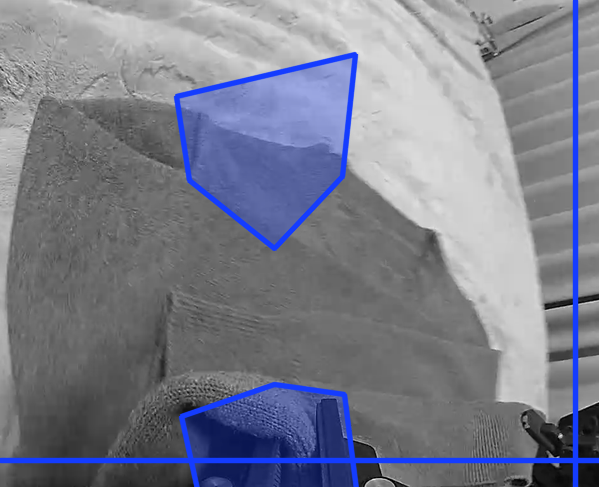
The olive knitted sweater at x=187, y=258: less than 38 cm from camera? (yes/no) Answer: Yes.
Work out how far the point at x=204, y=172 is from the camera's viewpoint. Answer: 22 cm.
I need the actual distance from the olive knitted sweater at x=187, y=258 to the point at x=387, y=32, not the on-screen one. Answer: 52 cm.
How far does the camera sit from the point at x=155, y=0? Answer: 21 cm.
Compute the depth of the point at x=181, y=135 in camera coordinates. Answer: 21 cm.
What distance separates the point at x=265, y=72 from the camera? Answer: 27 cm.
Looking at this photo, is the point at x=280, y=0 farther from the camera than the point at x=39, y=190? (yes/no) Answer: Yes.
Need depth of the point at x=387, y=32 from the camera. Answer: 53 cm.
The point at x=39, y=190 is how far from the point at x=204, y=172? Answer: 9 cm.
